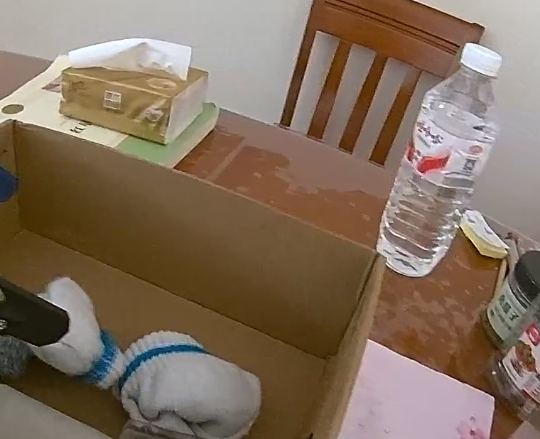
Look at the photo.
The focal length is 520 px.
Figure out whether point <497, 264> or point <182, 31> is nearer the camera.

point <497, 264>

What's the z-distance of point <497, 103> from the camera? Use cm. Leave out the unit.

116.8

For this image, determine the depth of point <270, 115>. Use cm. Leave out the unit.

139.8

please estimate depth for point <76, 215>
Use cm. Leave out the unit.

38.9

